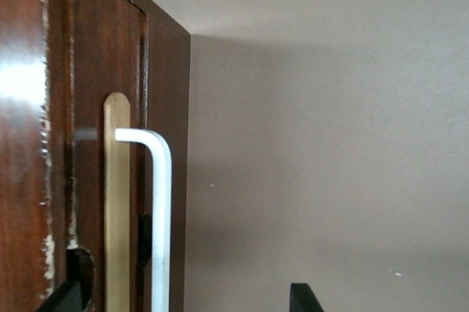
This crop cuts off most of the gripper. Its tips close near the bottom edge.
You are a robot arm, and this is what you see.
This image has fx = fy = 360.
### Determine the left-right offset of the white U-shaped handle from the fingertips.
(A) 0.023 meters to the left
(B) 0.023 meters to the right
(A) 0.023 meters to the left

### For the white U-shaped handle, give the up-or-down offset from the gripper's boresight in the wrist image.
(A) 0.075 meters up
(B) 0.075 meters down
(A) 0.075 meters up

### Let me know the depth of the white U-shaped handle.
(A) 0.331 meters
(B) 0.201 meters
(B) 0.201 meters

